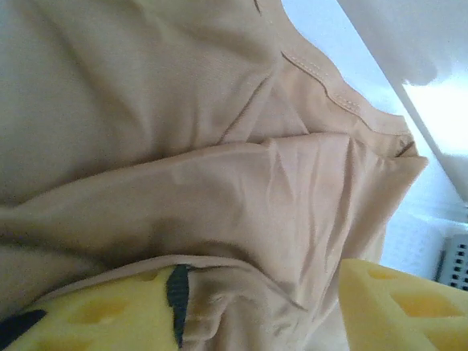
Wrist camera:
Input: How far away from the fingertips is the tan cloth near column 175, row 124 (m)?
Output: The tan cloth near column 175, row 124 is located 0.053 m from the end effector's fingertips.
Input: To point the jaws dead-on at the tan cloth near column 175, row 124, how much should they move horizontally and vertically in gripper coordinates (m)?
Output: The alignment correction needed for the tan cloth near column 175, row 124 in the gripper's frame is 0.027 m to the left and 0.039 m up.
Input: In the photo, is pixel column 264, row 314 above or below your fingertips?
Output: In the photo, pixel column 264, row 314 is below the fingertips.
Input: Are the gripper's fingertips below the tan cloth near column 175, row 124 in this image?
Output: Yes.
